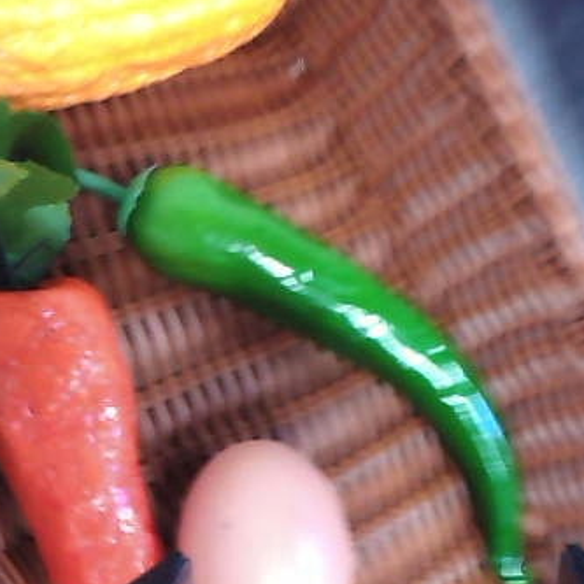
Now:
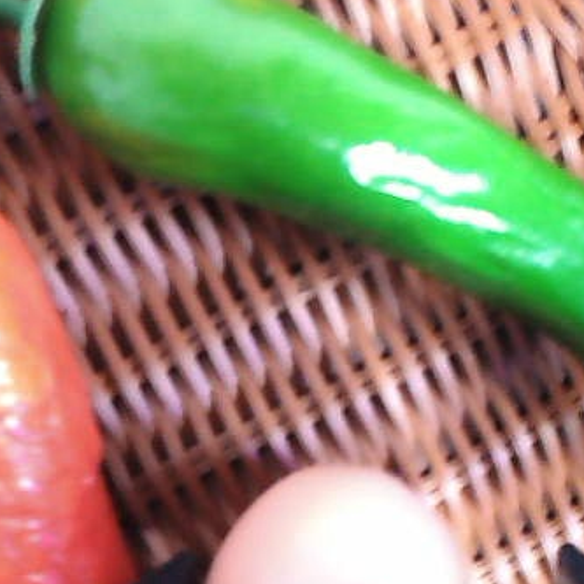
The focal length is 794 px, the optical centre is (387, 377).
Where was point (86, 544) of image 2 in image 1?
[134, 473]
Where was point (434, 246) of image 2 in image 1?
[330, 324]
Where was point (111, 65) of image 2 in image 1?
[170, 223]
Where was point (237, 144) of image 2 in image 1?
[231, 265]
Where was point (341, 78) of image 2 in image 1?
[286, 236]
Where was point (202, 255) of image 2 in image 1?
[191, 335]
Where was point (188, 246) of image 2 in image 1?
[183, 330]
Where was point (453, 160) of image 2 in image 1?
[341, 279]
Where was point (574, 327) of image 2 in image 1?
[404, 373]
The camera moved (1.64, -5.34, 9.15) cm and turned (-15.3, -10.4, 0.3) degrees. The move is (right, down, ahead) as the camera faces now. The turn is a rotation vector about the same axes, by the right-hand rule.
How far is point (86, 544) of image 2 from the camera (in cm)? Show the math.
Same point in image 1: (134, 473)
Lens distortion: small
With the camera's turn undone = (134, 473) rotated by (15.3, 10.4, -0.3) degrees = (286, 260)
Disparity in y = 260 - 544 = -284 px
Pixels from centre = 260 - 377 = -117 px
Depth = (focal length * move down - pixels from centre * move ahead) / disparity = (794 * (-5.34) - (-117) * 9.15) / (-284) = (-4239.96 - (-1070.55)) / (-284) = -3169.41 / (-284) = 11.2 cm
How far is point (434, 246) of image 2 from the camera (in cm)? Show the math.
Same point in image 1: (330, 324)
Lens distortion: small
With the camera's turn undone = (330, 324) rotated by (15.3, 10.4, -0.3) degrees = (475, 100)
Disparity in y = 100 - 246 = -146 px
Pixels from centre = 100 - 377 = -277 px
Depth = (focal length * move down - pixels from centre * move ahead) / disparity = (794 * (-5.34) - (-277) * 9.15) / (-146) = (-4239.96 - (-2534.55)) / (-146) = -1705.41 / (-146) = 11.7 cm
